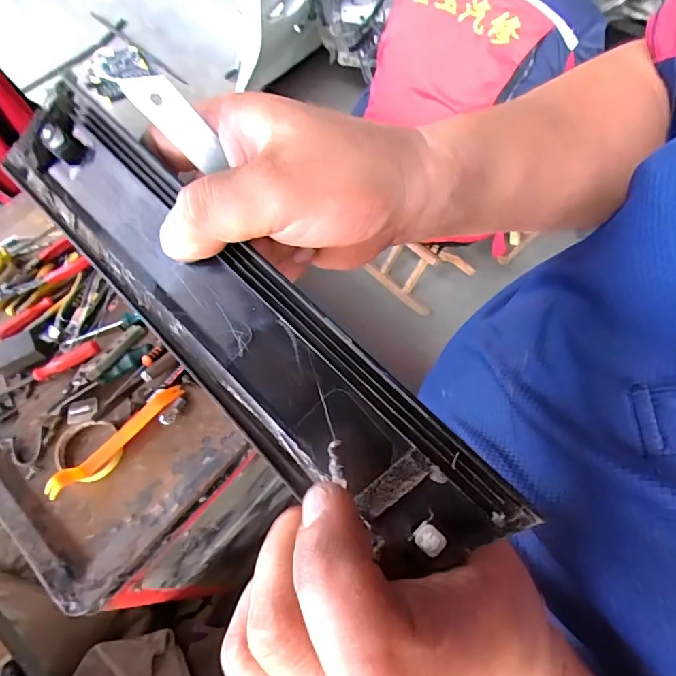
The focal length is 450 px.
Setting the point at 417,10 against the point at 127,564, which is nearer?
the point at 127,564

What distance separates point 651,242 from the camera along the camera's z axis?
0.181 metres

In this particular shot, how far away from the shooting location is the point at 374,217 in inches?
7.68

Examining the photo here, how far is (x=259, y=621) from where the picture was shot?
11.1cm

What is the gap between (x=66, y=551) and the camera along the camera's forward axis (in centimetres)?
54.8

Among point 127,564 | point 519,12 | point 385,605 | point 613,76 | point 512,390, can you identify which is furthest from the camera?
point 519,12

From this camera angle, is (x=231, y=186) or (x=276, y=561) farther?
(x=231, y=186)

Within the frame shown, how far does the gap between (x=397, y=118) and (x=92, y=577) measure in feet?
3.344

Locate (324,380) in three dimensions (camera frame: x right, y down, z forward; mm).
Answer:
(-5, 17, 179)

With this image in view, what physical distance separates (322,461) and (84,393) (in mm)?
582

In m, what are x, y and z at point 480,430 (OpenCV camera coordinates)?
(0.083, 0.054, 0.260)

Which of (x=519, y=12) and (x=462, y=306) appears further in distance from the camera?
(x=519, y=12)

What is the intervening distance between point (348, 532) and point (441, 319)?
55.6 centimetres

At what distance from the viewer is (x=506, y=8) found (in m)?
0.876

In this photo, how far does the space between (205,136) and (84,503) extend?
1.812 feet

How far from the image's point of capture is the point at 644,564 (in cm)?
16.3

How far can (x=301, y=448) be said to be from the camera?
0.174 metres

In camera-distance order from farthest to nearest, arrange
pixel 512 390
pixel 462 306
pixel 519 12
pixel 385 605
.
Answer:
pixel 519 12 > pixel 462 306 > pixel 512 390 > pixel 385 605

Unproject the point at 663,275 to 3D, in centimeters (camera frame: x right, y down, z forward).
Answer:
(12.7, -2.4, 17.3)

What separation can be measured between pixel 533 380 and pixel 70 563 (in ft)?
1.900

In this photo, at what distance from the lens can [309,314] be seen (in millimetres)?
183

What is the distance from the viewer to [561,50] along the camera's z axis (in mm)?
921

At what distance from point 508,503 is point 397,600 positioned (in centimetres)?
6.3
